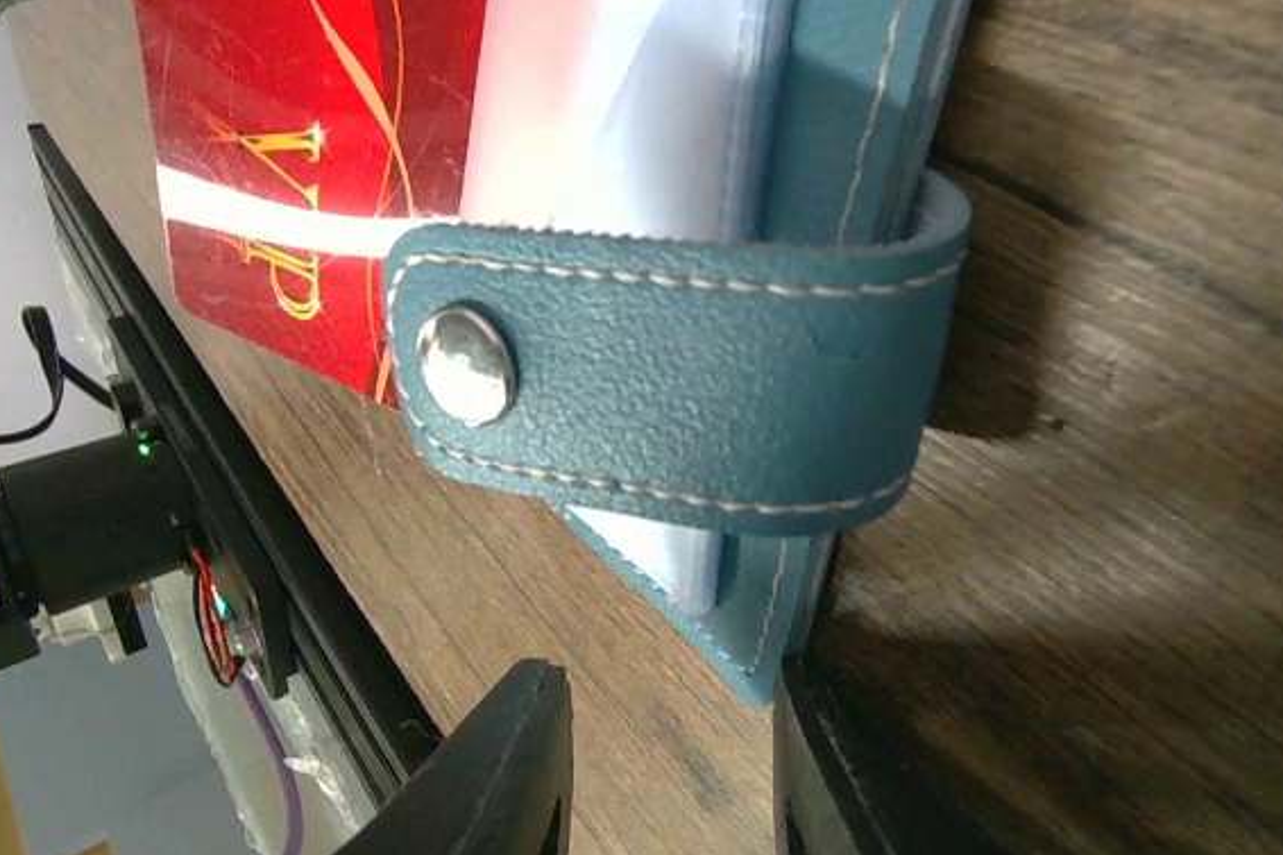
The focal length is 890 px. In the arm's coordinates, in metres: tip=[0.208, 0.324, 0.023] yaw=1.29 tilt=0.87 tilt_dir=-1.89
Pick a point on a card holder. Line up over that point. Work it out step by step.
Card holder: at (737, 391)
Going straight down, the gripper lands at: (727, 679)
Error right in the image ~ 0.018 m
Error up in the image ~ 0.046 m
Image right, in the arm's axes = (cos(yaw), sin(yaw)) = (cos(1.29), sin(1.29)) = (0.277, 0.961)
Image up, in the arm's axes = (-sin(yaw), cos(yaw)) = (-0.961, 0.277)
Move = error right * image right + error up * image up = 0.018 * (0.277, 0.961) + 0.046 * (-0.961, 0.277) = (-0.039, 0.030) m
New position = tip + move = (0.208, 0.324) + (-0.039, 0.030) = (0.169, 0.354) m
Distance to move = sqrt((-0.039)**2 + 0.030**2) = 0.049 m
Lined up before moving (within 0.02 m)? 0.049 >= 0.02, so no
